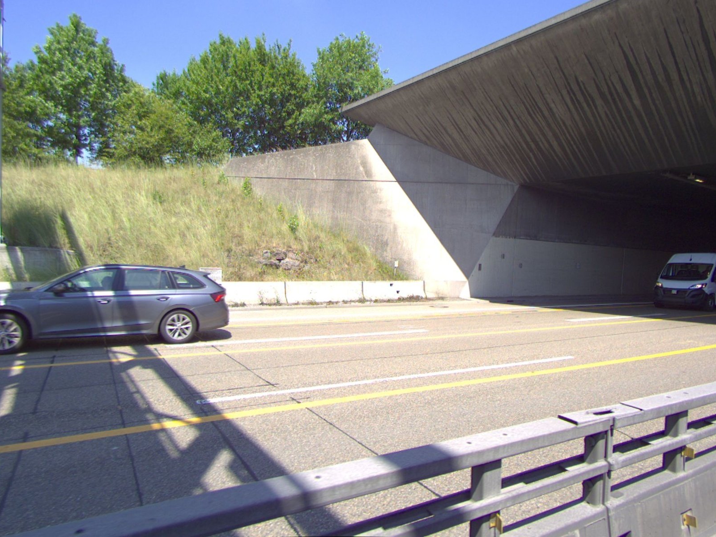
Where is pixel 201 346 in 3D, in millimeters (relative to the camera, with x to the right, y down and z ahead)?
(-2864, 1366, 7900)

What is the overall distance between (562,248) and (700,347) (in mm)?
17875

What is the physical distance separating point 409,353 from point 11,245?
51.1 feet

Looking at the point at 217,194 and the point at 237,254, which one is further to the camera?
the point at 217,194

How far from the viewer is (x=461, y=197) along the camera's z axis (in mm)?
23512

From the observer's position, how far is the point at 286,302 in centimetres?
1603

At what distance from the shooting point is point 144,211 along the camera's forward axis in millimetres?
19568

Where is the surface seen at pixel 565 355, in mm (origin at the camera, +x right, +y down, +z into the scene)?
(3662, 1483, 7966)

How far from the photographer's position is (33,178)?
18956 millimetres

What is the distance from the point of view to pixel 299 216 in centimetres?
2267

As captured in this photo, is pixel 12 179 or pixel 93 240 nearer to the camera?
pixel 93 240

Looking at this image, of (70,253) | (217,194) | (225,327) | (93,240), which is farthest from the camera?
(217,194)

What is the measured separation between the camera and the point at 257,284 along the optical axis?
930 centimetres

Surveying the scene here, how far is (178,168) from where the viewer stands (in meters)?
23.6

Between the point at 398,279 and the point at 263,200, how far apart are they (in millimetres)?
8545

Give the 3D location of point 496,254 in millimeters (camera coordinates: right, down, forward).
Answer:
(7117, -705, 23088)

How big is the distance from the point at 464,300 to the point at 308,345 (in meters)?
13.6

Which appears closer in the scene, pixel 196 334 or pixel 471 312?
pixel 196 334

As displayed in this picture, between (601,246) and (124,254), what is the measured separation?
1071 inches

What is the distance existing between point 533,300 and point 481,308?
5801 millimetres

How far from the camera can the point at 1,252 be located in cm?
1396

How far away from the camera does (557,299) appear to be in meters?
22.5

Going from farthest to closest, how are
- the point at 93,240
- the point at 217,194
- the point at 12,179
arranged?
the point at 217,194 > the point at 12,179 > the point at 93,240
